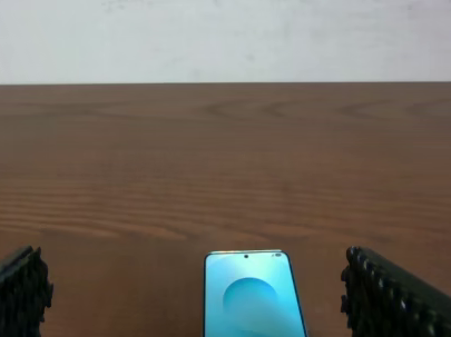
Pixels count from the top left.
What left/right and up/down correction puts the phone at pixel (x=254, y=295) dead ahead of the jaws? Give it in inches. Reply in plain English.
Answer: Shift 1.5 inches to the right and 5.8 inches down.
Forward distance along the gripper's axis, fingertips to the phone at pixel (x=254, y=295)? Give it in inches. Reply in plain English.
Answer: About 4.6 inches.
